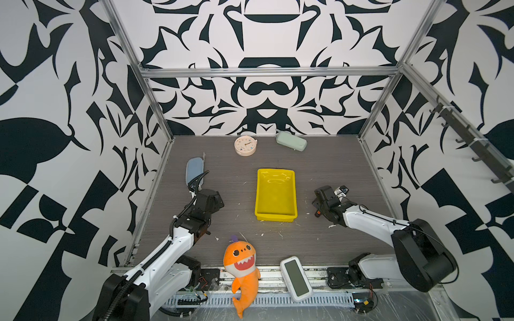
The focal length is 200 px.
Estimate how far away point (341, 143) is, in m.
1.240
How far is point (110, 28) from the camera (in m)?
0.796
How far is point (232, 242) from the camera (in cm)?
78.1
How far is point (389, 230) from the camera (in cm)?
48.5
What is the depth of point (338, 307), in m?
0.701
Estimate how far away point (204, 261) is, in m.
0.811
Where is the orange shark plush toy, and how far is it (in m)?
(239, 258), 0.719 m
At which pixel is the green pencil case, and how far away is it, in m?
(298, 143), 1.167 m
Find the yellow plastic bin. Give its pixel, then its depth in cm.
(276, 200), 97.4 cm
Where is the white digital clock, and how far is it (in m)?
(299, 286), 0.699 m
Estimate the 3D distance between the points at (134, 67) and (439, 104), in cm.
123.5
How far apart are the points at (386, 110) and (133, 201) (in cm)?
131.8
